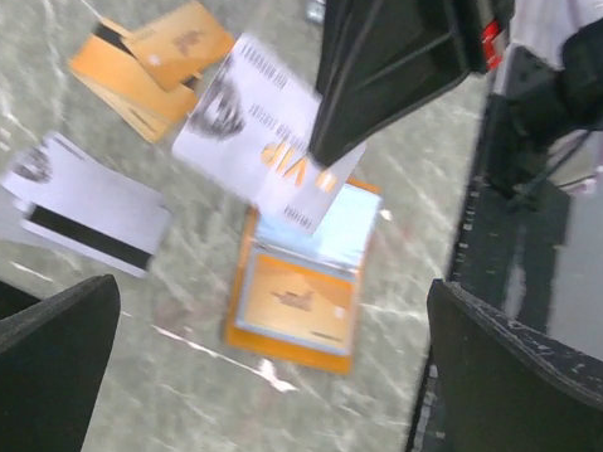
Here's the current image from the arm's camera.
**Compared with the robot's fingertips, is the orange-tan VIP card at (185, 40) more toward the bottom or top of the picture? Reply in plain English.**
The orange-tan VIP card at (185, 40) is closer to the top edge than the robot's fingertips.

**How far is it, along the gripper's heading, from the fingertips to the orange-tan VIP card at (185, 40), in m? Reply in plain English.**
The approach depth from the fingertips to the orange-tan VIP card at (185, 40) is about 0.320 m.

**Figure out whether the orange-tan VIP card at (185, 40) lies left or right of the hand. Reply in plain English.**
The orange-tan VIP card at (185, 40) lies to the gripper's left.

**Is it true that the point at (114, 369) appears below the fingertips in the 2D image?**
Yes.

